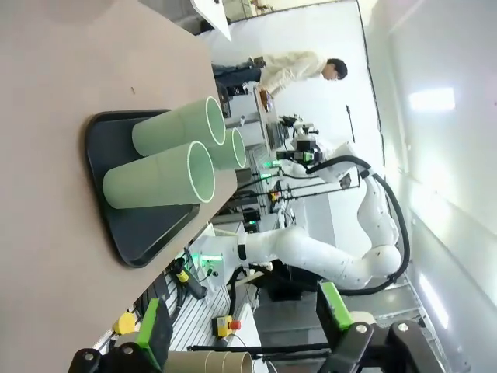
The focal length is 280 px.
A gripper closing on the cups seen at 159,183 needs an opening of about three inches.
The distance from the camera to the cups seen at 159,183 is fourteen inches.
